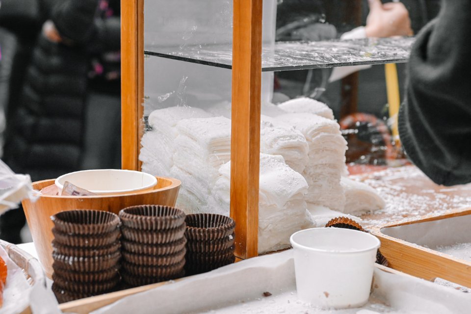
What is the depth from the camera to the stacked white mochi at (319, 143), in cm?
161.6
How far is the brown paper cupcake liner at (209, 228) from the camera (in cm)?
140.1
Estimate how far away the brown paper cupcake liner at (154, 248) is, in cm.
135.6
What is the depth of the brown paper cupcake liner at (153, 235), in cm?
135.1
